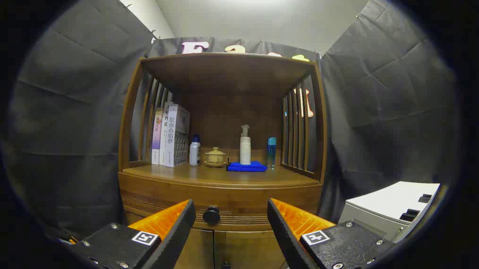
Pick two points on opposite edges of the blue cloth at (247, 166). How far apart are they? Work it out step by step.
Physical size ≈ 13.3 cm
Opposite edges: (227, 166), (266, 166)
Size in pixels = 266 - 227 = 39 px
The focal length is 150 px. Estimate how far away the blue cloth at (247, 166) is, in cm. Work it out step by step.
Depth = focal length × physical size / size in pixels = 150 × 13.3 / 39 = 51.2 cm
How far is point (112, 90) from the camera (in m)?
0.791
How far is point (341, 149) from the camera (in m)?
0.983
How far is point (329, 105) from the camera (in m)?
1.139
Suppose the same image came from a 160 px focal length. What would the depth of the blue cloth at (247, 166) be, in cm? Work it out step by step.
Depth = focal length × physical size / size in pixels = 160 × 13.3 / 39 = 54.6 cm
